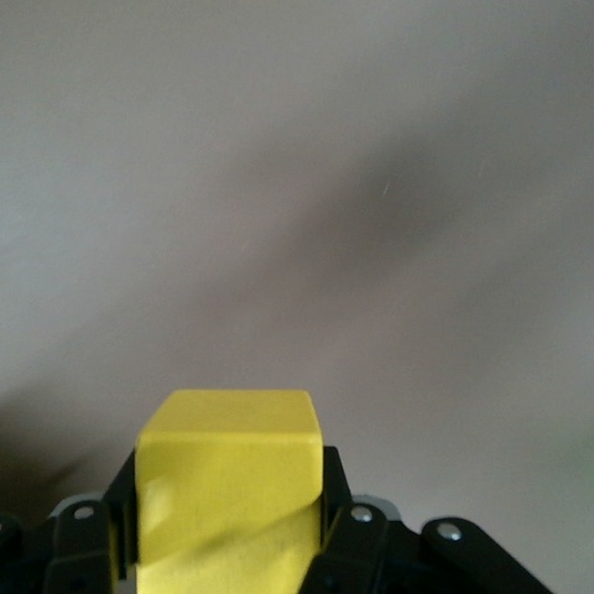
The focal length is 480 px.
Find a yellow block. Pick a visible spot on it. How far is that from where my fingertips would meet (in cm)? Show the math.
Where the fingertips would meet: pixel (238, 473), depth ≈ 16.4 cm
Yellow block: pixel (227, 458), depth ≈ 12.7 cm
Forward = object depth - fingertip depth = 12.7 - 16.4 = -3.7 cm
Right of the fingertips ≈ -0.1 cm
Down from the fingertips ≈ -1.7 cm
Straight-line distance = √(forward² + right² + down²) = √((-3.7)² + (-0.1)² + (-1.7)²) = 4.1 cm
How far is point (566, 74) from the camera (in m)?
0.41
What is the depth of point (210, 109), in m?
0.38
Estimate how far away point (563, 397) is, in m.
0.51
